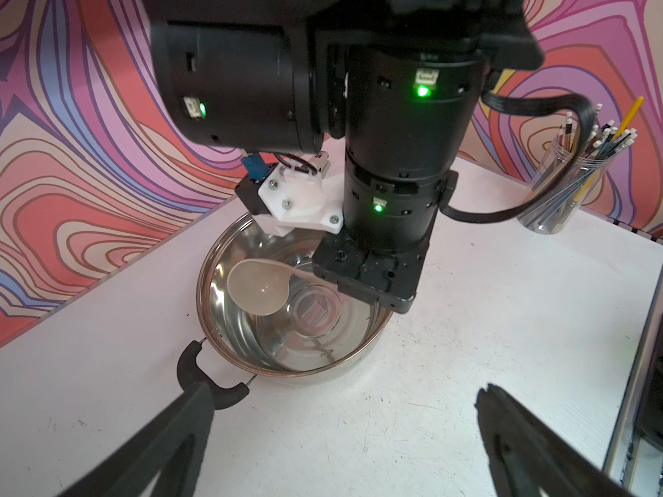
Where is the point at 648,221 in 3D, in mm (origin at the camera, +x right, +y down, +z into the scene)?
(617, -49, 507)

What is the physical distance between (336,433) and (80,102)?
22.34 inches

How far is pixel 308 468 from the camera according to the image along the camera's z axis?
33.0 cm

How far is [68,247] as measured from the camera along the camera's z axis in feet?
1.643

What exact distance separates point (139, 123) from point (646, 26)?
805mm

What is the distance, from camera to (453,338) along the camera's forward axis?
398 mm

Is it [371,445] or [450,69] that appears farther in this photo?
[371,445]

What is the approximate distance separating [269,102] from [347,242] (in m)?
0.094

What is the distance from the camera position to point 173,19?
0.099 m

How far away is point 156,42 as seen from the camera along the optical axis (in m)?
0.101

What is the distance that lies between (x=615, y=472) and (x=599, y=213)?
0.470 metres

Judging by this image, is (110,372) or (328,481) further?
(110,372)

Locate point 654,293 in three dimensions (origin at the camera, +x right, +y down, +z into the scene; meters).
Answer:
(0.497, 0.064, 0.401)

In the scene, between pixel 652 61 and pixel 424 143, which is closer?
pixel 424 143

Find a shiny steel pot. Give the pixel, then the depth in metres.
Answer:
(242, 340), 0.377 metres

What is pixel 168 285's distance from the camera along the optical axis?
0.512 m

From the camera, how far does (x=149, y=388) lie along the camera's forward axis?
0.407 metres

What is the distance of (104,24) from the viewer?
1.333 feet
